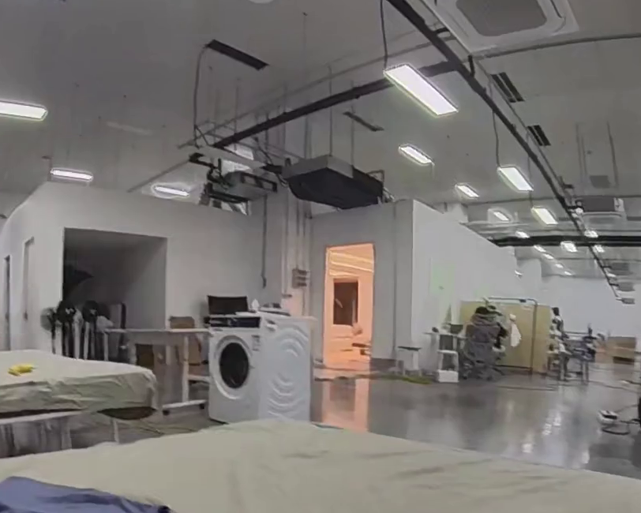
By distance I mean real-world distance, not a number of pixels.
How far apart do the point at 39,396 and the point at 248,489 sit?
3.792 feet

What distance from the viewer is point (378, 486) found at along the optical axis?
30.07 inches

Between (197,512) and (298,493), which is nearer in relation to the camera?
(197,512)

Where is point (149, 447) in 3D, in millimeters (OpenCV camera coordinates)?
(-421, 453, 971)

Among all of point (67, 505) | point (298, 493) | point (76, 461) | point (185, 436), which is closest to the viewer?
point (67, 505)

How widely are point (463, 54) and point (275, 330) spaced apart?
4.114 metres

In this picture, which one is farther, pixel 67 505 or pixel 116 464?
pixel 116 464

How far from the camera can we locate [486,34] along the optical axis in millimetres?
3511

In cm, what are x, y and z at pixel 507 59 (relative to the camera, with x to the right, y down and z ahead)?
(289.3, -322.1, 643.6)

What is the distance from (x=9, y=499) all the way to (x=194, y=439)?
56.8cm

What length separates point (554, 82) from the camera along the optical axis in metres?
6.490

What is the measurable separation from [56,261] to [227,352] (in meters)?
4.558

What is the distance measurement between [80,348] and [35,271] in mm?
1409

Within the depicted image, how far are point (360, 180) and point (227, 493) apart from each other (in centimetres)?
741.6

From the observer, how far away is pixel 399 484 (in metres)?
0.781

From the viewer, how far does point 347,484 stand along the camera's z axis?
77.5 centimetres

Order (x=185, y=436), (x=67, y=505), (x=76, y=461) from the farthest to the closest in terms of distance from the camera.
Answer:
(x=185, y=436) → (x=76, y=461) → (x=67, y=505)

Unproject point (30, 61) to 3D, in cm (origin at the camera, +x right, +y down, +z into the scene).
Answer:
(-391.9, -311.5, 532.4)

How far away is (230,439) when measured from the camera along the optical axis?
1.081m

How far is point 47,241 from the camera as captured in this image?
6.210m

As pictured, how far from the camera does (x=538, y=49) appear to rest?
6.036 m

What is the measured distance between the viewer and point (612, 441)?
2.966 meters

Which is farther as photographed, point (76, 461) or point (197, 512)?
point (76, 461)
